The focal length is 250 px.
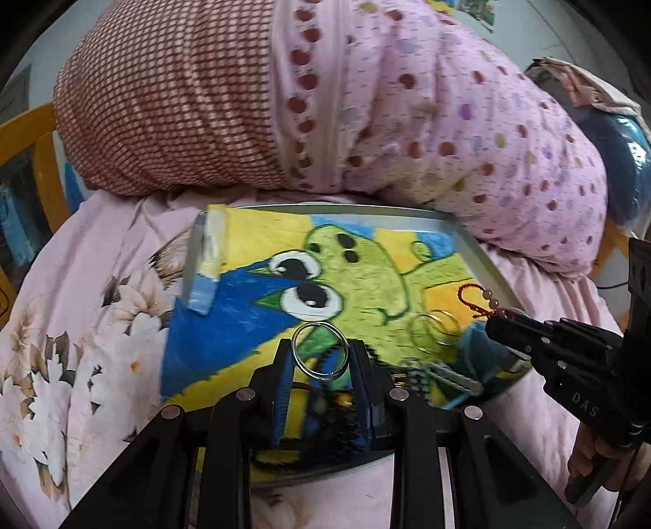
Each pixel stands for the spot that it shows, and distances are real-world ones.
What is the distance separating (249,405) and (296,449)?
99 millimetres

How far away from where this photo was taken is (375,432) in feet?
0.21

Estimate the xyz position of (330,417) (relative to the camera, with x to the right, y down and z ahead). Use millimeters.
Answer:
(6, 90, 151)

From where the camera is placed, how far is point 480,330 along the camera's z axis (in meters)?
0.20

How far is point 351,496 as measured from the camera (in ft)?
0.40

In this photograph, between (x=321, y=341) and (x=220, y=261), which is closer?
(x=321, y=341)

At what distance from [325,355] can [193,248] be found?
0.494 feet

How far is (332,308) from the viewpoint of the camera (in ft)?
0.74

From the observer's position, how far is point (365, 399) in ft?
0.25

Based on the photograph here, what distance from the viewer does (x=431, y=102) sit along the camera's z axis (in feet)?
0.64

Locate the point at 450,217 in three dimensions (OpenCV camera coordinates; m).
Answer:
(0.193, -0.098, 0.331)

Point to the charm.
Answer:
[494, 302]

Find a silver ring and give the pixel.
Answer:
(319,324)

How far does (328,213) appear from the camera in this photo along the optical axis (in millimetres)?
286

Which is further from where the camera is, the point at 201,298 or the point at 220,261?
the point at 220,261

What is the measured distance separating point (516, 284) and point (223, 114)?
18.18 inches

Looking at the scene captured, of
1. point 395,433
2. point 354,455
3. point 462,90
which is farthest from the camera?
point 462,90

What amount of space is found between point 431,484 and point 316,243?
0.25 meters

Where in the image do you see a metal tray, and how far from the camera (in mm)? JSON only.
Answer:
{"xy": [365, 210], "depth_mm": 296}

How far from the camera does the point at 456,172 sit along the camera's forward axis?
0.25 m
